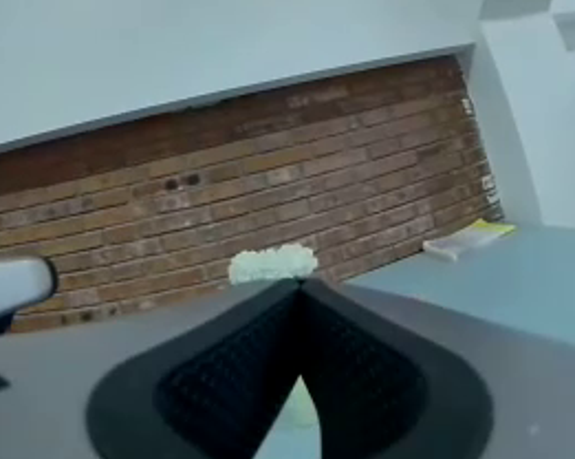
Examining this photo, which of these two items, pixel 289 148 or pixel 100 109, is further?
pixel 289 148

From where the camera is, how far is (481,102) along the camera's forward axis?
1.06 metres

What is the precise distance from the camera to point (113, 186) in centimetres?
101.8

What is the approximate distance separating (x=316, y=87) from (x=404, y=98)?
0.33m

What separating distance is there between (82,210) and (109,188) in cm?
11.8

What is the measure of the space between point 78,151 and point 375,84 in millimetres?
1049

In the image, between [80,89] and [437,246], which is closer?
[80,89]

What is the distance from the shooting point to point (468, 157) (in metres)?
1.13

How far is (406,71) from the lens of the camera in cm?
107.2

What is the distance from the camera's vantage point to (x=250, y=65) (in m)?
0.88

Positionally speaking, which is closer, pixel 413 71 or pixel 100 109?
pixel 100 109

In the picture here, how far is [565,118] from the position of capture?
3.130ft

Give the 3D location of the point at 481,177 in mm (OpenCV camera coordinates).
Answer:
(734, -161, 1146)

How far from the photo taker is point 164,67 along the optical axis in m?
0.86

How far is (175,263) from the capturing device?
1065 millimetres

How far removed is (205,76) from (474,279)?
916 millimetres

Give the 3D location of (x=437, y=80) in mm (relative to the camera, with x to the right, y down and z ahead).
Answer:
(572, -533, 1088)

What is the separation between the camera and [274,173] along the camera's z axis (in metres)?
1.06

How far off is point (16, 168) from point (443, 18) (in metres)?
1.59

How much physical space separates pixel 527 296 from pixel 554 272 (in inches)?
4.52

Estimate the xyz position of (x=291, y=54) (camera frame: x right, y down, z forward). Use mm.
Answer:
(9, -515, 891)
